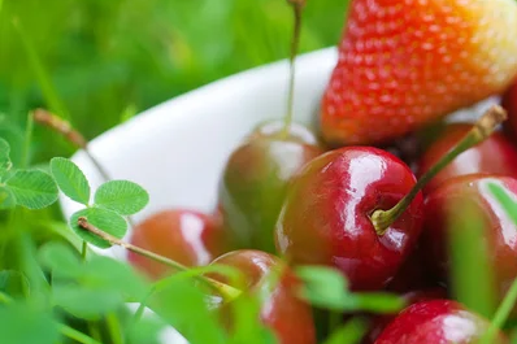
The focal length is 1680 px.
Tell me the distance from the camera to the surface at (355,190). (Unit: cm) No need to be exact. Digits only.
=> 26
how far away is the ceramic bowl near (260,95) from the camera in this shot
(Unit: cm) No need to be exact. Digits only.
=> 31
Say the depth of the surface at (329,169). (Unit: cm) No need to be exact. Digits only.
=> 27
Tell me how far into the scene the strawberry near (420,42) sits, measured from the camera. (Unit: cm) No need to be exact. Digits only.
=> 29
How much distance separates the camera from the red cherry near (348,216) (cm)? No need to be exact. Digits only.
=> 26
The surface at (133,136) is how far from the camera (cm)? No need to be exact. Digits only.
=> 30
